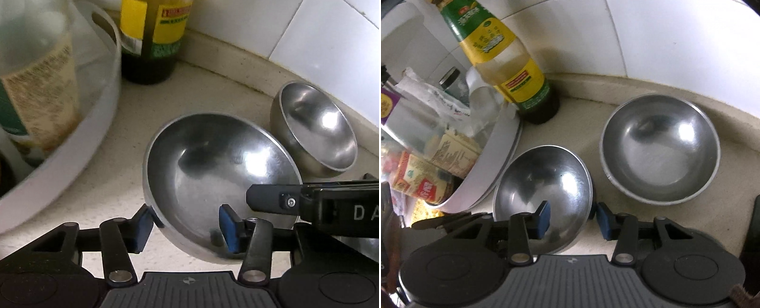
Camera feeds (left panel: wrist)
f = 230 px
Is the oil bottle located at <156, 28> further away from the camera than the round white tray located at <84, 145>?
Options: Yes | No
Yes

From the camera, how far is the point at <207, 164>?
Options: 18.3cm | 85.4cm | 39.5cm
18.3cm

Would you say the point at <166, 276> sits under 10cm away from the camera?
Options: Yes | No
Yes

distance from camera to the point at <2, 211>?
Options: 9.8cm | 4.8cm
9.8cm

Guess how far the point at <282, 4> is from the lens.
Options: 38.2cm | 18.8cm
18.8cm

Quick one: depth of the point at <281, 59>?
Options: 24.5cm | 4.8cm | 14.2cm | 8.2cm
24.5cm

